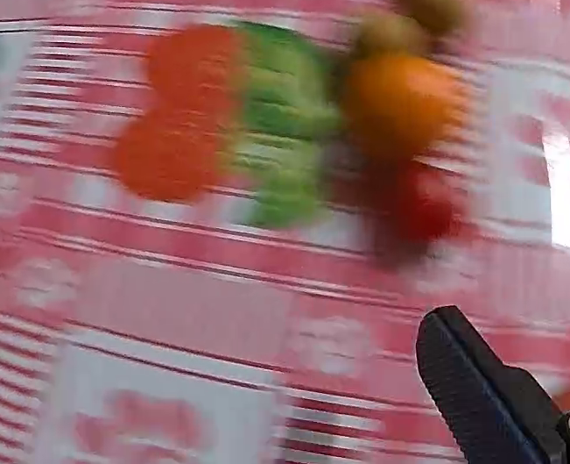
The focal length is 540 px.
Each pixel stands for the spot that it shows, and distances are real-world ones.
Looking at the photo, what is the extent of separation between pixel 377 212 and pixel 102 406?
103 mm

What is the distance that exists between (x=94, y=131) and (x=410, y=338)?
12.9 cm

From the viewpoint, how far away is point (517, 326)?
153 millimetres

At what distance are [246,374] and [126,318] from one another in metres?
0.041

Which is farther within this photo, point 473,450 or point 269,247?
point 269,247

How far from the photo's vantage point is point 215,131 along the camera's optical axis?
0.593 feet

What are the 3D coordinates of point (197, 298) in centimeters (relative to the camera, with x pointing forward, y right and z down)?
(16.3, -2.6, 2.1)

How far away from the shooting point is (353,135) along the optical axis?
16.5cm

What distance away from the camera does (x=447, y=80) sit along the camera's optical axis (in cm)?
15.0

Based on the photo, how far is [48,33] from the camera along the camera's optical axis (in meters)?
0.200

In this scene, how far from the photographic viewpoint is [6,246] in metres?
0.171

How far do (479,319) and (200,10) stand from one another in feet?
0.502

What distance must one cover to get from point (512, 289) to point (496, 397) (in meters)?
0.080

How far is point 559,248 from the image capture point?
0.159 meters

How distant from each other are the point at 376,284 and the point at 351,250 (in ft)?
0.043

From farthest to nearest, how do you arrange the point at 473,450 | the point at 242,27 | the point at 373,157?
the point at 242,27, the point at 373,157, the point at 473,450

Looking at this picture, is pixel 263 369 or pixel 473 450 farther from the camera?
pixel 263 369

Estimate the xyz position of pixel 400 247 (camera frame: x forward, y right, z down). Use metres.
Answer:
(0.164, 0.036, 0.005)

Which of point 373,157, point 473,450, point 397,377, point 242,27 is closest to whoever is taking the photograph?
point 473,450

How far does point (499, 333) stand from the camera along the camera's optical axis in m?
0.153

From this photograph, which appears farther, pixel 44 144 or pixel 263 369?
pixel 44 144

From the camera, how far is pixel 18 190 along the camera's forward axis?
0.177m

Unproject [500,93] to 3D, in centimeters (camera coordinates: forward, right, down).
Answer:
(17.8, 7.8, -4.6)
